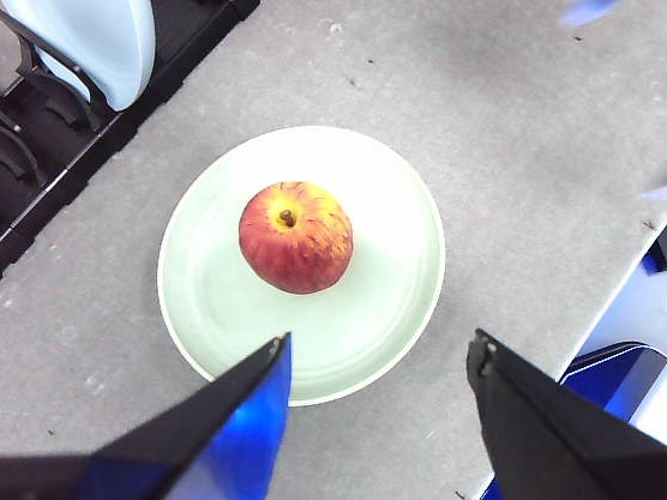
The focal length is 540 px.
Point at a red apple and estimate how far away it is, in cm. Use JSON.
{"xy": [295, 235], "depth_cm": 30.3}
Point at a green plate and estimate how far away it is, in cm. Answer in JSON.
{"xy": [373, 323], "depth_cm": 37.2}
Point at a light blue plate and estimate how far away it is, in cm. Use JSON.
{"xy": [78, 17], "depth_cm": 43.1}
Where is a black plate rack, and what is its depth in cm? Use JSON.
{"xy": [61, 168], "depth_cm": 42.9}
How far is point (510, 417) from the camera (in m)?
0.10
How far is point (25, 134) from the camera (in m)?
0.45
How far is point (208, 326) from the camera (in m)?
0.38
